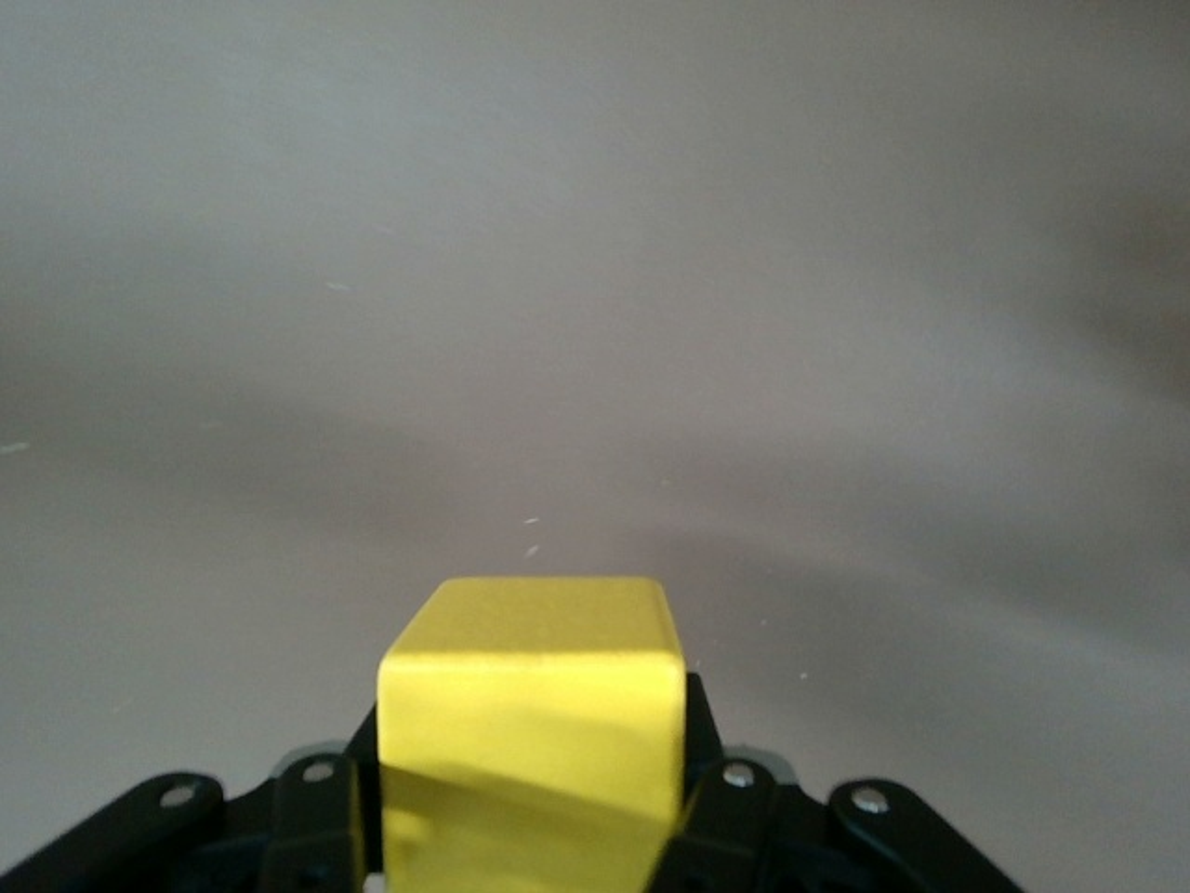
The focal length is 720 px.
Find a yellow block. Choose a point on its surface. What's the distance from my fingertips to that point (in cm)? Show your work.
Where the fingertips would meet: pixel (552, 711), depth ≈ 16.4 cm
Yellow block: pixel (530, 702), depth ≈ 11.3 cm
Forward = object depth - fingertip depth = 11.3 - 16.4 = -5.1 cm
Right of the fingertips ≈ 0.0 cm
Down from the fingertips ≈ -2.0 cm
Distance = √(forward² + right² + down²) = √((-5.1)² + 0.0² + (-2.0)²) = 5.5 cm
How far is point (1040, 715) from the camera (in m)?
0.34
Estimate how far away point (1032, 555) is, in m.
0.33
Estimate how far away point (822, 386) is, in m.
0.32
